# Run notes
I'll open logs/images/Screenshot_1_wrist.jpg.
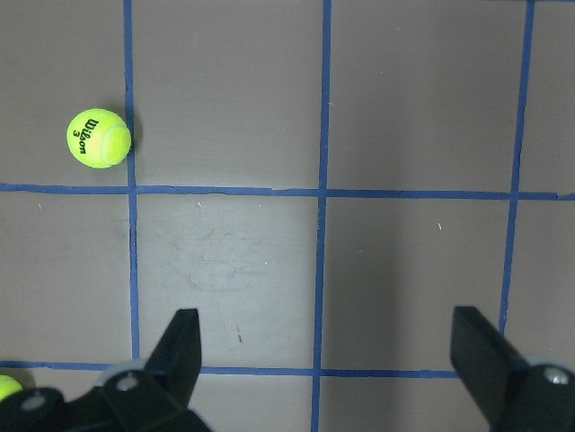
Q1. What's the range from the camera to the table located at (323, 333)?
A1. 549 millimeters

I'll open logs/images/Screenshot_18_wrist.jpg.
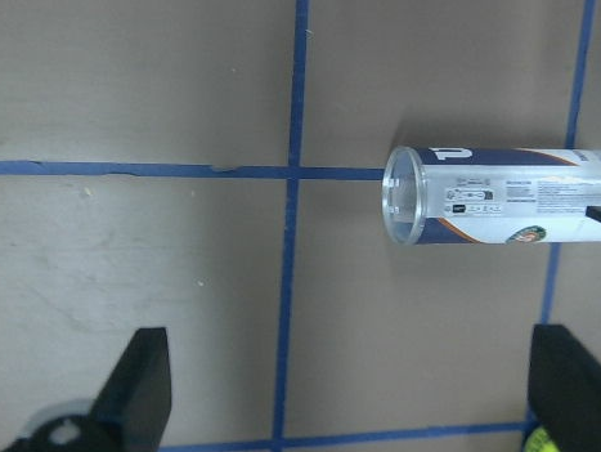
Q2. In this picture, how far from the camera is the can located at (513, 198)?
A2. 435 millimeters

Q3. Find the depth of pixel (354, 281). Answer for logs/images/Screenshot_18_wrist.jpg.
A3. 508 millimeters

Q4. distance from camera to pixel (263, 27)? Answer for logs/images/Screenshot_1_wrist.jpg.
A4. 501 millimeters

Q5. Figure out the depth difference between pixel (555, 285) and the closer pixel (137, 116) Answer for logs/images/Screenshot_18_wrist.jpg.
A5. 102 millimeters

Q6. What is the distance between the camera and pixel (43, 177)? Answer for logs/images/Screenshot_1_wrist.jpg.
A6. 525 millimeters

